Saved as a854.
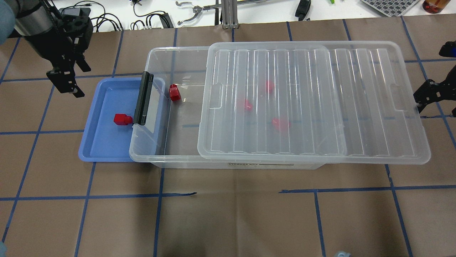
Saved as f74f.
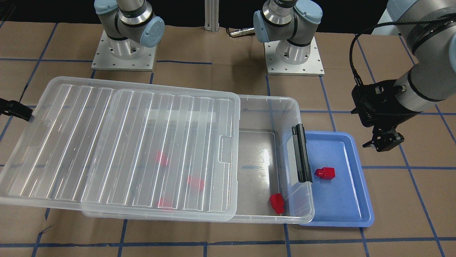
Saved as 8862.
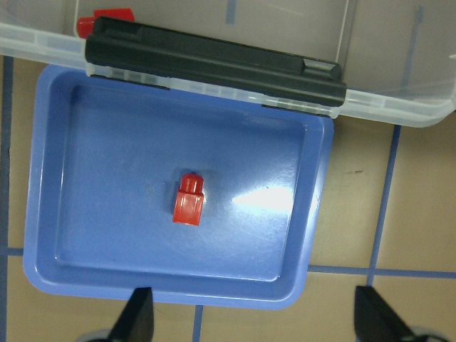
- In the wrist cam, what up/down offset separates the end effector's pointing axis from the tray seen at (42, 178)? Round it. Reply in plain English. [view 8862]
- 3 centimeters up in the tool frame.
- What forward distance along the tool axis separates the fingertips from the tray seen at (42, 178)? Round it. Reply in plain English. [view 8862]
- 20 centimeters more.
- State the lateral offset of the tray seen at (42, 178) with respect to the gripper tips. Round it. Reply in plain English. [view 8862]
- Maybe 22 centimeters to the left.
